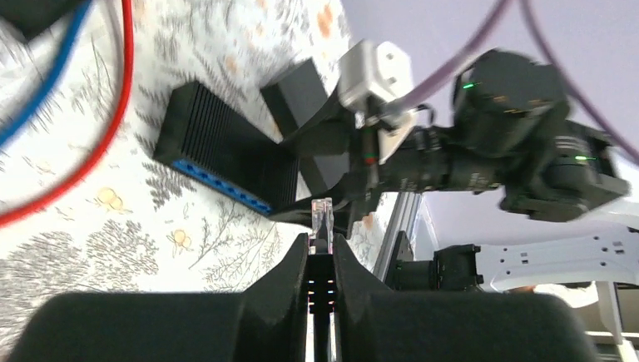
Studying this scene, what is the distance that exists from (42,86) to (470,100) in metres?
0.263

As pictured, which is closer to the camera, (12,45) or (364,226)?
(12,45)

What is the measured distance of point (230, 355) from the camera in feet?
0.099

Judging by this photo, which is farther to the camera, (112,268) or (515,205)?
(515,205)

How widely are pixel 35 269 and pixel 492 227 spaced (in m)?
0.887

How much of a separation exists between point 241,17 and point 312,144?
158 mm

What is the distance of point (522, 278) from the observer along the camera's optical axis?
47.5 centimetres

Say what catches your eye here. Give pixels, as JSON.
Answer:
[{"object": "clear plug", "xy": [321, 215]}]

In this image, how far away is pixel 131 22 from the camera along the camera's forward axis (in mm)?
254

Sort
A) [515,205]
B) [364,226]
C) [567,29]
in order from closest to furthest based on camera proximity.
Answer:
[515,205]
[364,226]
[567,29]

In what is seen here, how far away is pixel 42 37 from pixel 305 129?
0.644ft

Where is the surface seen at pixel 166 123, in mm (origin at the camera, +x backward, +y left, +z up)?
(-262, 111, 41)

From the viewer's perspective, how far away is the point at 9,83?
19.6 cm

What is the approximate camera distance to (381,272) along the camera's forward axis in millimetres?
580

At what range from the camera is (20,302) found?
0.181 meters

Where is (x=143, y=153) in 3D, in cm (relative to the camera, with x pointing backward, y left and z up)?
(-25.6, 12.5, 1.9)

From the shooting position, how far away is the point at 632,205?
29.5 centimetres

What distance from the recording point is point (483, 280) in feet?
1.661
